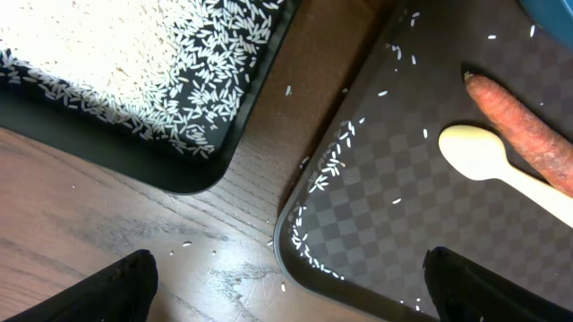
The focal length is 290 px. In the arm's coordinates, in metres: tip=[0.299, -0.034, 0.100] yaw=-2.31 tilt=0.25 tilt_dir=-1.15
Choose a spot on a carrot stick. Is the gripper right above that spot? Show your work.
Carrot stick: pixel (543, 148)
Going straight down, the gripper lands at: (271, 175)
Gap right in the image ≈ 0.173 m
Gap up in the image ≈ 0.024 m
Image right, in the arm's axes = (cos(yaw), sin(yaw)) = (cos(-2.31), sin(-2.31)) = (-0.674, -0.739)
Image up, in the arm's axes = (-sin(yaw), cos(yaw)) = (0.739, -0.674)
Move = gap right · image right + gap up · image up = 0.173 · (-0.674, -0.739) + 0.024 · (0.739, -0.674) = (-0.099, -0.144) m
New position = tip + move = (0.299, -0.034) + (-0.099, -0.144) = (0.200, -0.178) m
Length of the move = √((-0.099)² + (-0.144)²) = 0.175 m
Lined up (within 0.02 m)? 0.175 ≥ 0.02, so no
